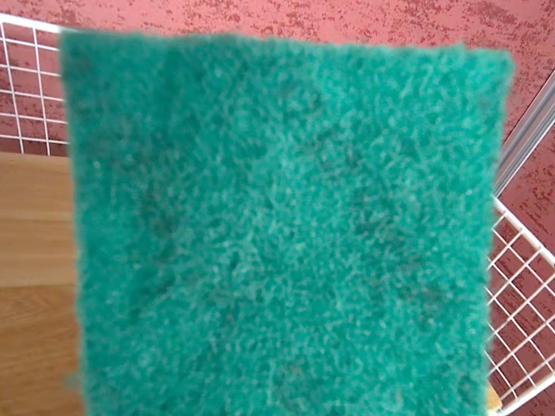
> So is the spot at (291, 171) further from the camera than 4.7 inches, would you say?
No.
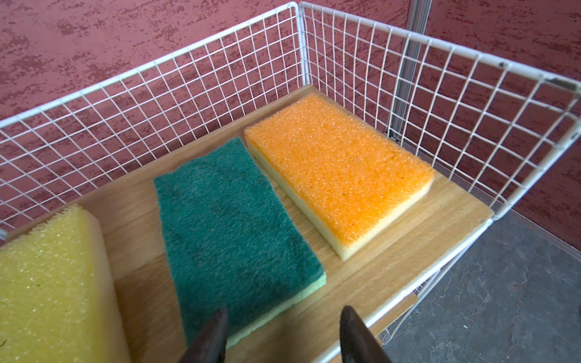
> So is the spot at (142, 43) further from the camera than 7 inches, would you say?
Yes.
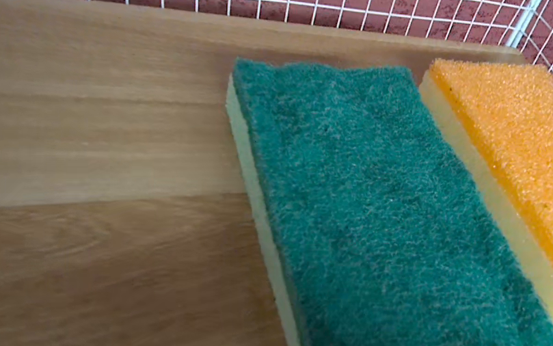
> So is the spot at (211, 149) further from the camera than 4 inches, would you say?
Yes.
